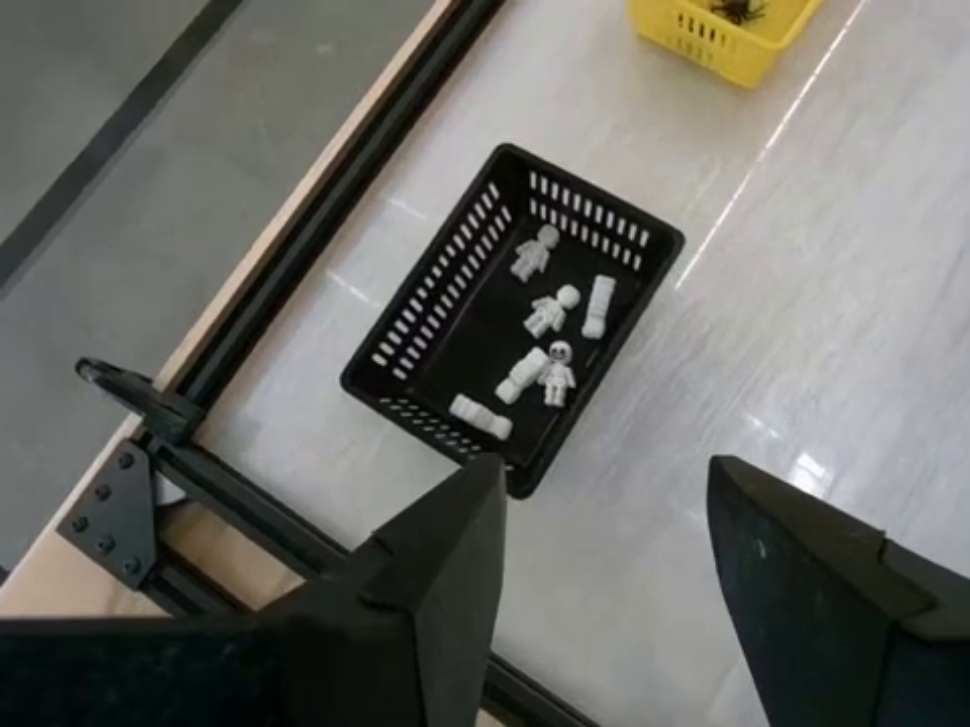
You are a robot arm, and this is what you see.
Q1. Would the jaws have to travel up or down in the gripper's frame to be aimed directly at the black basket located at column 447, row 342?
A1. Down

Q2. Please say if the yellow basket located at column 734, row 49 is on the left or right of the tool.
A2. Right

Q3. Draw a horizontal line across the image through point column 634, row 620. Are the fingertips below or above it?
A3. Above

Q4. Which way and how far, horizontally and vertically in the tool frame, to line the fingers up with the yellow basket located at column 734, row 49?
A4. Right 9.4 cm and up 10.0 cm

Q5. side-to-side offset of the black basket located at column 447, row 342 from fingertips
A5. Left 6.9 cm

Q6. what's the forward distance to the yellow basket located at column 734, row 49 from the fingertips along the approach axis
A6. About 31.4 cm

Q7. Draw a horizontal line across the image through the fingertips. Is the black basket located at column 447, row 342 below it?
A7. No

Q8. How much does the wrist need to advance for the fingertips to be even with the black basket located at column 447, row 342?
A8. About 26.2 cm

